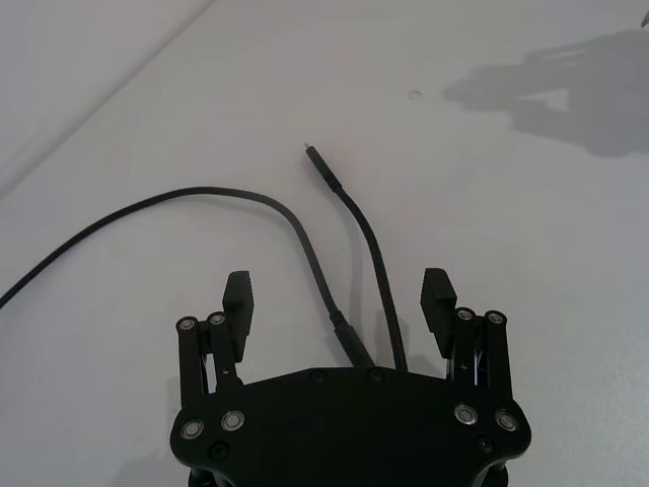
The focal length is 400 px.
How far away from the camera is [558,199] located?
9.05 inches

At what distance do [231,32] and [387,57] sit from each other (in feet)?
0.59

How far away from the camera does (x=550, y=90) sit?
0.28 metres

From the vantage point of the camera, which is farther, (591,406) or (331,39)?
(331,39)

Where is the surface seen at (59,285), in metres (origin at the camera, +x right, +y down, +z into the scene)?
(-0.177, 0.027, 0.265)

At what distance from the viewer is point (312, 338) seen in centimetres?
21.6

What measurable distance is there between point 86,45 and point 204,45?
0.11 meters

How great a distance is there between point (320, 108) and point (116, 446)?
26.2cm

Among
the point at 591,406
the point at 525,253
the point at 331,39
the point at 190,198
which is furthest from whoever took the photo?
the point at 331,39

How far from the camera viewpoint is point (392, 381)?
0.12 meters

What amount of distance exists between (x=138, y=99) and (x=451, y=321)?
34.6 centimetres

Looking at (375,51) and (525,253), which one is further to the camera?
(375,51)

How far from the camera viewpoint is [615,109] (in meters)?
0.26

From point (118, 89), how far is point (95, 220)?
16.0 cm

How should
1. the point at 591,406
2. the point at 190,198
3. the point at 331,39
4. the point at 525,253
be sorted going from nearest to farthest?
the point at 591,406 → the point at 525,253 → the point at 190,198 → the point at 331,39

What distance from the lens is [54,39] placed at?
334 mm

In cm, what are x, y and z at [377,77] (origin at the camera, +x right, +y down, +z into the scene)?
(4.4, -13.6, 32.3)

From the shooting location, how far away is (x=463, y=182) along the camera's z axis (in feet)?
0.81

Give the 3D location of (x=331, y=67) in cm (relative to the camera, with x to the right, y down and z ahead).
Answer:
(0.7, -15.4, 34.5)

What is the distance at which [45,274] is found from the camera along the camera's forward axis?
0.27 meters

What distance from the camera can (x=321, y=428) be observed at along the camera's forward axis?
0.11 metres

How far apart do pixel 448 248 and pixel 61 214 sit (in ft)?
0.93

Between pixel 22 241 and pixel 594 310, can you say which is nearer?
pixel 594 310
